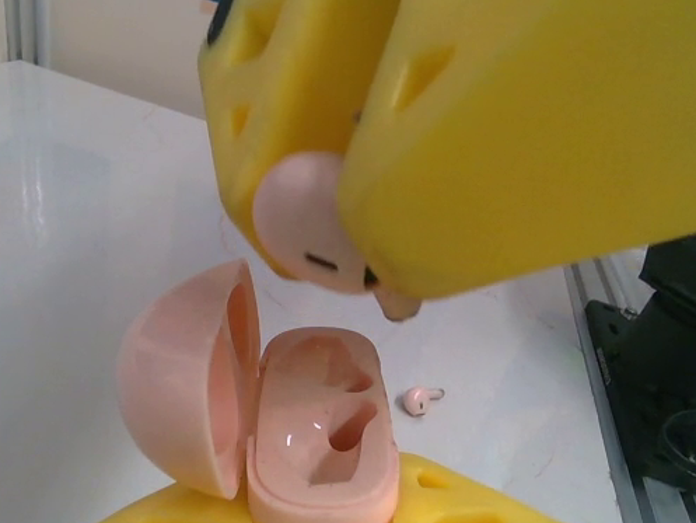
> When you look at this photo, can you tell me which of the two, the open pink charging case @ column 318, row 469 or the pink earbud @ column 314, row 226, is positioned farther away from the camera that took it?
That's the open pink charging case.
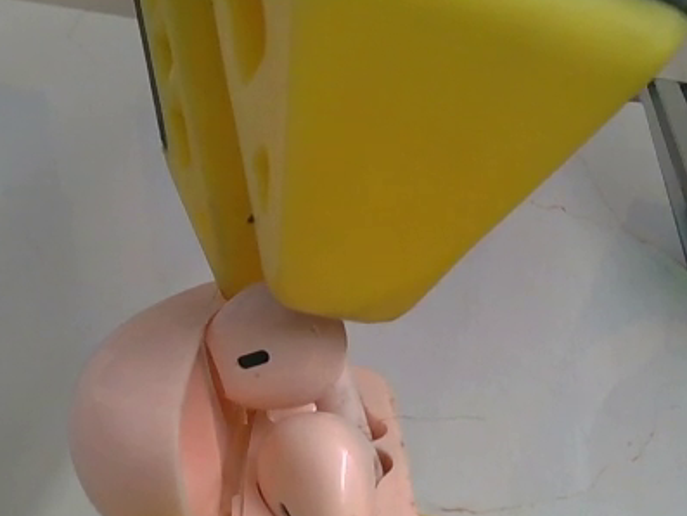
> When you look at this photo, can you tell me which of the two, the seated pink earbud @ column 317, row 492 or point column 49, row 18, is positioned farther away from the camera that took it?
That's point column 49, row 18.
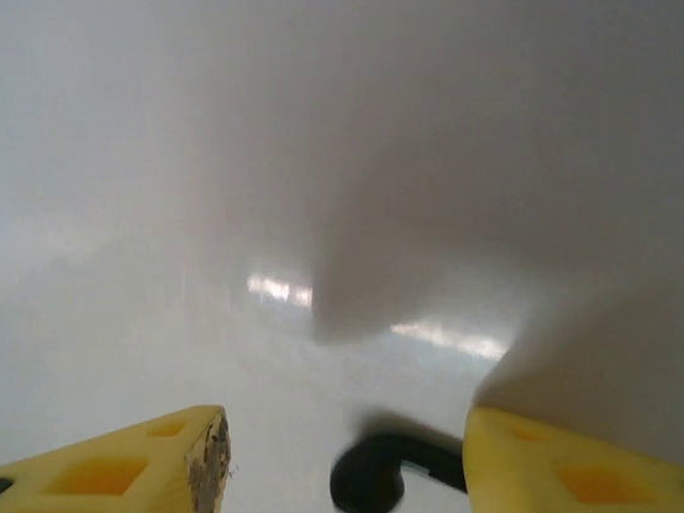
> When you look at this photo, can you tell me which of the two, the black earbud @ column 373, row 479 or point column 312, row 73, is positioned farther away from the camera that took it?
That's the black earbud @ column 373, row 479.
